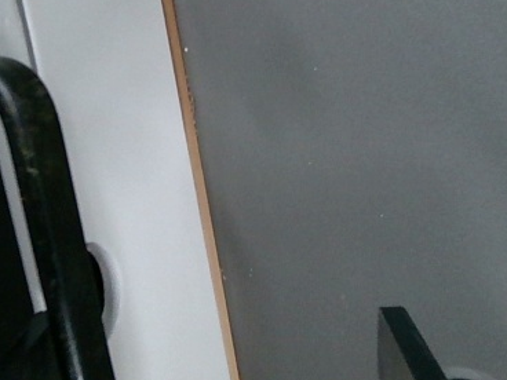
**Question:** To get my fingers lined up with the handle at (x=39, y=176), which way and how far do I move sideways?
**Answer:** 4.1 centimeters to the left

